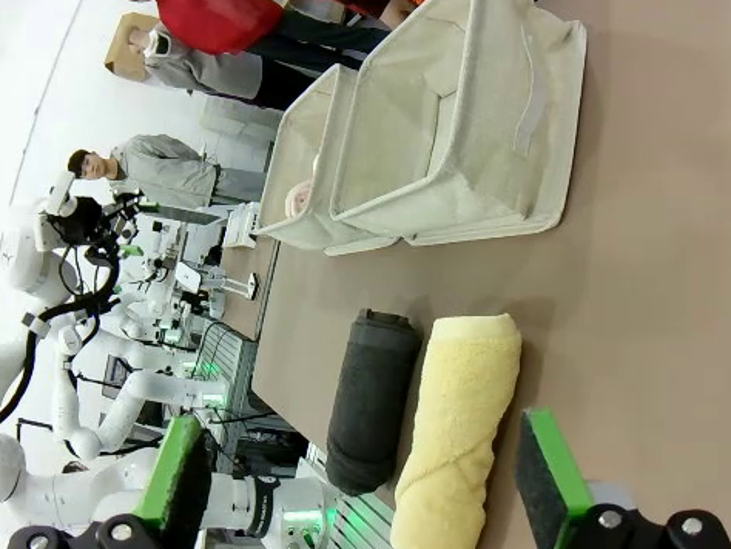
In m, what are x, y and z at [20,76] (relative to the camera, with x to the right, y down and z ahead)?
(-2.775, -1.599, 3.733)

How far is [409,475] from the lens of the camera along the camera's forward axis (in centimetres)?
46.2

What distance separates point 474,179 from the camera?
0.428 metres

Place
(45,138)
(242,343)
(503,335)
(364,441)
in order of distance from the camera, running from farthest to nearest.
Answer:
(45,138) → (242,343) → (364,441) → (503,335)

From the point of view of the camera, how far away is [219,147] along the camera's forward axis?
4294mm

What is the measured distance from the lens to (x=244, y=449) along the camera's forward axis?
6.907 feet

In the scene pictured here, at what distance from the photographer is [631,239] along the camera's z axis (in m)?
0.401

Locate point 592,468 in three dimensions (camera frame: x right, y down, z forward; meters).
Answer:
(0.169, 0.144, 0.378)

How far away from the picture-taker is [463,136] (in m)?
0.422

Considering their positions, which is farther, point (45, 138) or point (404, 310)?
point (45, 138)

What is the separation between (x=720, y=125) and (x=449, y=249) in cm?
35.5

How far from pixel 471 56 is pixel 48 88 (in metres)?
4.503

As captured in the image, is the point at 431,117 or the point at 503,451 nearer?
the point at 503,451

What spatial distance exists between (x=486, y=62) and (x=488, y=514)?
39.3cm

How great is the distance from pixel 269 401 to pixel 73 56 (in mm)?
4088

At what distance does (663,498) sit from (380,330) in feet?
1.172

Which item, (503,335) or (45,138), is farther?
(45,138)

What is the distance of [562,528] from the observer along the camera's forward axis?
3.84 inches

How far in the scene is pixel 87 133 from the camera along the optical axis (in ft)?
13.057

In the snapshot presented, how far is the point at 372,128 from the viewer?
2.267ft

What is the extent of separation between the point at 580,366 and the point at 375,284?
0.423 m

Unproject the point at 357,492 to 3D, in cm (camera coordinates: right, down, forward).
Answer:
(-1.0, 24.7, 60.3)

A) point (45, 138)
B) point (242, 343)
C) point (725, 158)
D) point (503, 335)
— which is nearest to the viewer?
point (725, 158)
